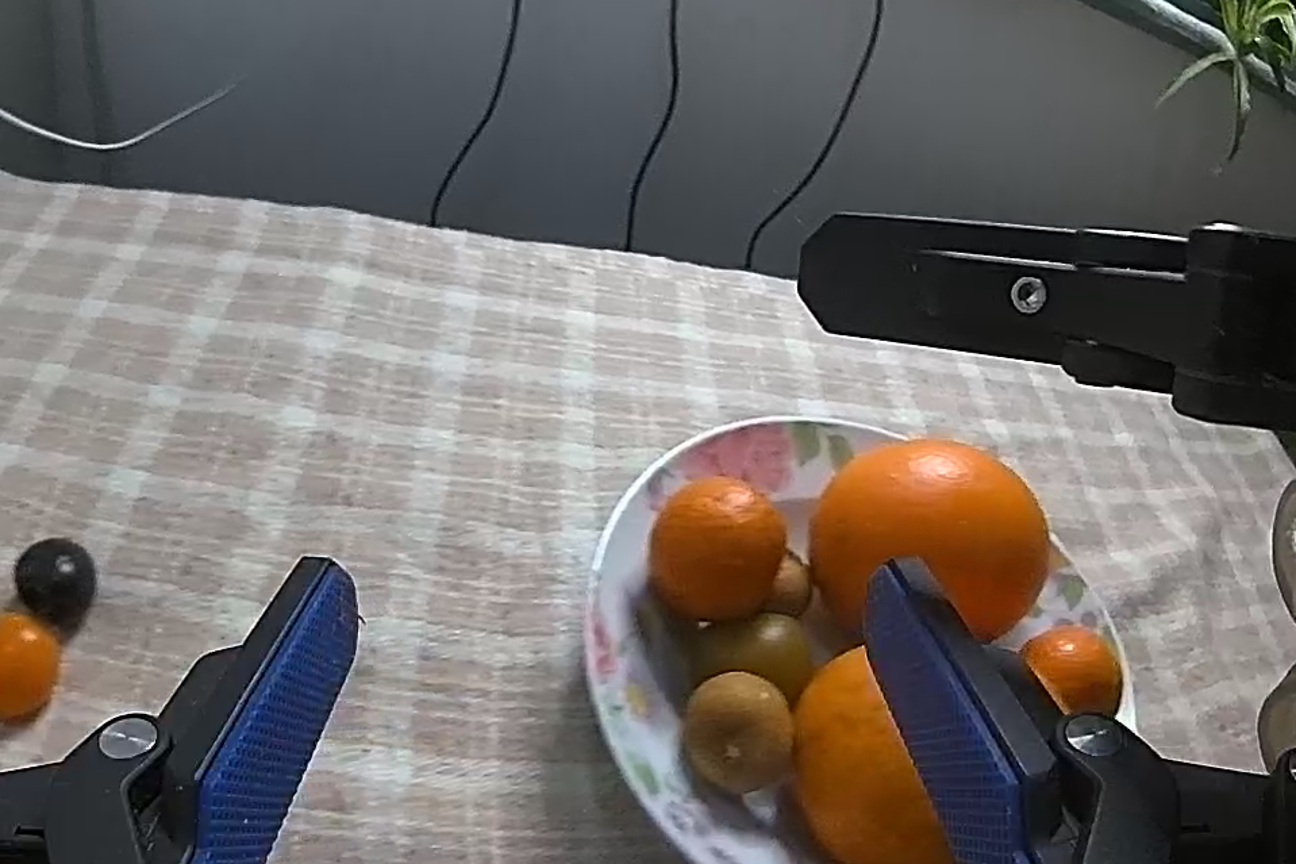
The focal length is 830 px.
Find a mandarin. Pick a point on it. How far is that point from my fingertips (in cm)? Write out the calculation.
Where the fingertips would meet: pixel (610, 567), depth ≈ 13.1 cm
Mandarin: pixel (718, 544), depth ≈ 20.6 cm
Ahead = object depth − fingertip depth = 20.6 − 13.1 = 7.5 cm
Right of the fingertips ≈ 2.7 cm
Down from the fingertips ≈ 1.4 cm
Total distance = √(ahead² + right² + down²) = √(7.5² + 2.7² + 1.4²) = 8.1 cm
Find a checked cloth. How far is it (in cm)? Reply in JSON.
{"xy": [302, 398], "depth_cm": 27.6}
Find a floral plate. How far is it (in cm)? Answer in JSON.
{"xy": [629, 726], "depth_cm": 18.3}
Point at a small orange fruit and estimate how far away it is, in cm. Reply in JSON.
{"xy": [11, 668], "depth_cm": 16.0}
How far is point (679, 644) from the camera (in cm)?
22.0
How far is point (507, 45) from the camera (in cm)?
44.9
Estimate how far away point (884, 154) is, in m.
0.506
